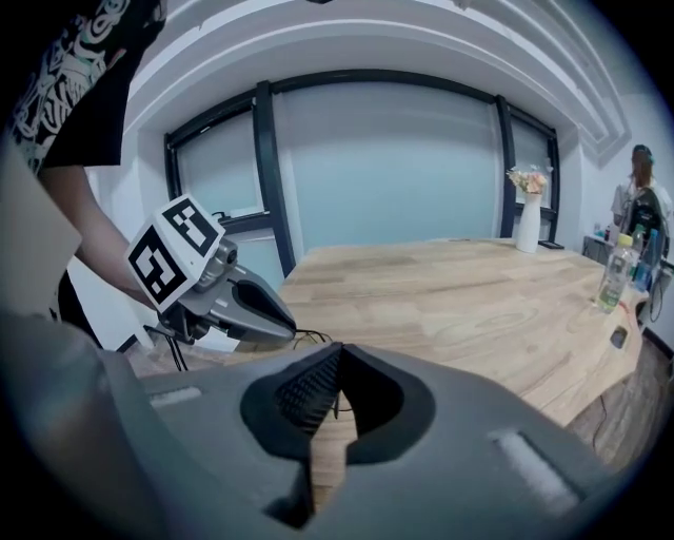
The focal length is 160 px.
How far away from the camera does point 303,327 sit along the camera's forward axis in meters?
0.249

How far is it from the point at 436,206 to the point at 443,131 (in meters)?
0.558

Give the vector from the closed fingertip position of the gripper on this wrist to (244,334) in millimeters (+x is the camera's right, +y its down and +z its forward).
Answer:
(-92, 20, 38)

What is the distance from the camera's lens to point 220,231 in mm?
152

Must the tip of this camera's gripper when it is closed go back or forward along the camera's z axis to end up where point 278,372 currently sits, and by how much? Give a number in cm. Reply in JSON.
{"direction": "back", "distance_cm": 4.4}

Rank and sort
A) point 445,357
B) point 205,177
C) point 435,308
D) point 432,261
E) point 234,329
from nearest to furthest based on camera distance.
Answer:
1. point 234,329
2. point 445,357
3. point 435,308
4. point 432,261
5. point 205,177

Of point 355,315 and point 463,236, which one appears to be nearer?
point 355,315

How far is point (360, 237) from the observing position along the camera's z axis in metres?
1.091

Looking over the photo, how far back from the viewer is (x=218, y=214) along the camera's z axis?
1039 mm

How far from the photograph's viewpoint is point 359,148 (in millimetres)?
878

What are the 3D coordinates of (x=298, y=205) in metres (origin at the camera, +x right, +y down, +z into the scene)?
(-0.276, -0.408, 1.020)

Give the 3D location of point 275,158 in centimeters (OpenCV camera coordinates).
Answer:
(-39.9, -66.5, 84.6)

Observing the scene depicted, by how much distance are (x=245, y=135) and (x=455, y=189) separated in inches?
60.53

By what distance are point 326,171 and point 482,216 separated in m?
1.251

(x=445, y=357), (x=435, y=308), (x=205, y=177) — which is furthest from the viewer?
(x=205, y=177)

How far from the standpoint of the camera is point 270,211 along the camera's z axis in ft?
3.039

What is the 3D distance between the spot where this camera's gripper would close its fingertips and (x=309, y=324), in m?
0.162

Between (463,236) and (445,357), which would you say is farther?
(463,236)

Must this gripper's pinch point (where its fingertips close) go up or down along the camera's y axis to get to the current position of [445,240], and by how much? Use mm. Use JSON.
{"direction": "up", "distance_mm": 168}

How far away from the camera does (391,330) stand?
8.74 inches

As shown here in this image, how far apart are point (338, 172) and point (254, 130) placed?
62.1 centimetres

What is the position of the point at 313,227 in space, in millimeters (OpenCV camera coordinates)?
(-181, -264, 1075)

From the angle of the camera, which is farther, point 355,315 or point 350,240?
point 350,240

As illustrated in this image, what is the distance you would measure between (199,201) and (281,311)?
1.456 meters

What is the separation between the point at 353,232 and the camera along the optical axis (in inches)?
42.49

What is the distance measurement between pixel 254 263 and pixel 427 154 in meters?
1.483

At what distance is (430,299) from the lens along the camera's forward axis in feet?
0.921
